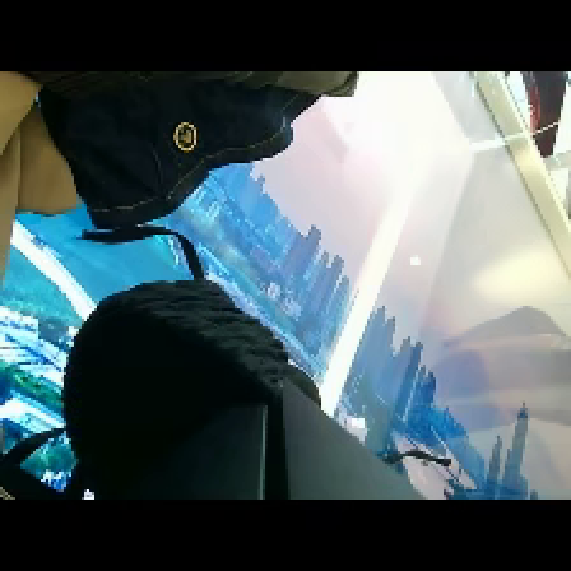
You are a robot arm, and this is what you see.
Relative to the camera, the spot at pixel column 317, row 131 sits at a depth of 60 cm.
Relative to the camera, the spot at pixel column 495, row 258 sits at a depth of 85 cm.
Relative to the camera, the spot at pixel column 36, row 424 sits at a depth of 36 cm.
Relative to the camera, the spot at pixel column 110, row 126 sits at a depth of 35 cm.
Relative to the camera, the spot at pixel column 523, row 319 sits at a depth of 89 cm.
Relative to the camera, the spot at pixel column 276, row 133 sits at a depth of 45 cm.
